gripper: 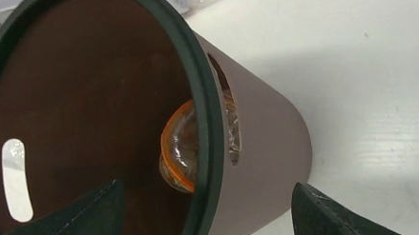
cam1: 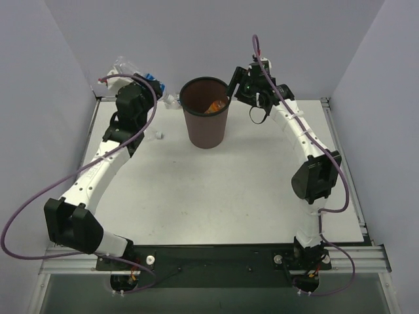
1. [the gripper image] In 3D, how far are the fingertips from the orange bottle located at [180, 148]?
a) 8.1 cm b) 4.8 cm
a) 8.1 cm
